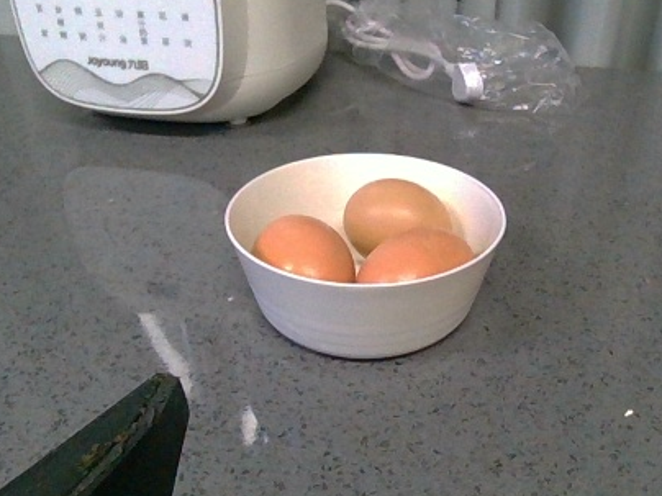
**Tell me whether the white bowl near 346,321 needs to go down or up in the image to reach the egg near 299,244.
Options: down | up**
up

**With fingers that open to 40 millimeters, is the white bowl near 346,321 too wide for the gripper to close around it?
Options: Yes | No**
Yes

